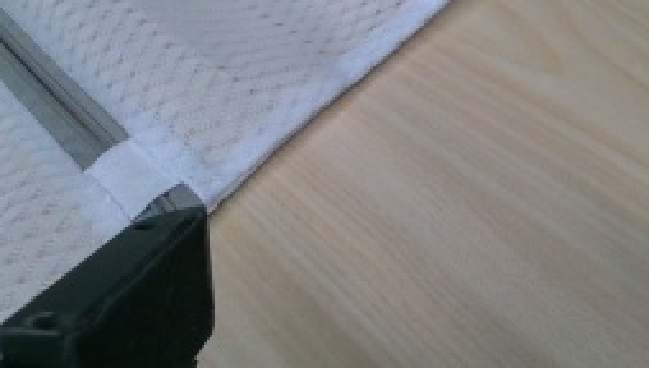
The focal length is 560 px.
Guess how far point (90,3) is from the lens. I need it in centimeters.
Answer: about 20.4 cm
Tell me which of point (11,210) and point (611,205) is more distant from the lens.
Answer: point (11,210)
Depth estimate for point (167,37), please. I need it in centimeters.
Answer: about 19.2 cm
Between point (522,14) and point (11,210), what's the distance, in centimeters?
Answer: about 16.7 cm
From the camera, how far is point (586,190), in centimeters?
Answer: about 14.5 cm
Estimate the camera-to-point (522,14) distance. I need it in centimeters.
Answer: about 17.9 cm
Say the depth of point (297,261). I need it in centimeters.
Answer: about 14.9 cm
